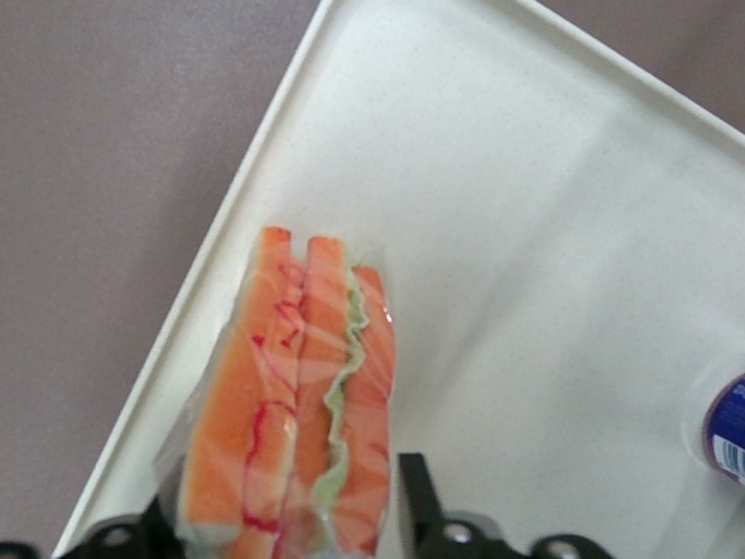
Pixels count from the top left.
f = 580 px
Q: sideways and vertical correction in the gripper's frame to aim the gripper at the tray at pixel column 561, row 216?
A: right 0.090 meters; up 0.068 meters
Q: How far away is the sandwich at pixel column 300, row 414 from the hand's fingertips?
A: 0.029 meters
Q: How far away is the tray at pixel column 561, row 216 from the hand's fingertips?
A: 0.130 meters
